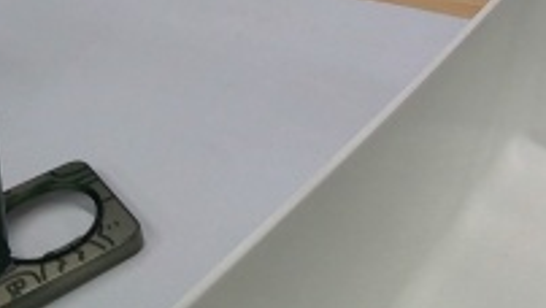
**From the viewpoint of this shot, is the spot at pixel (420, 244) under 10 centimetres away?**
nope

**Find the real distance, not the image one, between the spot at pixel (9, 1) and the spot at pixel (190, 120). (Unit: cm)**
approx. 32.6 centimetres

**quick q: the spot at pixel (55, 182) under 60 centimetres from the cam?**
yep

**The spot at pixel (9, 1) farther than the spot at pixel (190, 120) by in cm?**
approx. 20.6 centimetres

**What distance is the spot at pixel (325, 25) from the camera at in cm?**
approx. 44.7 centimetres

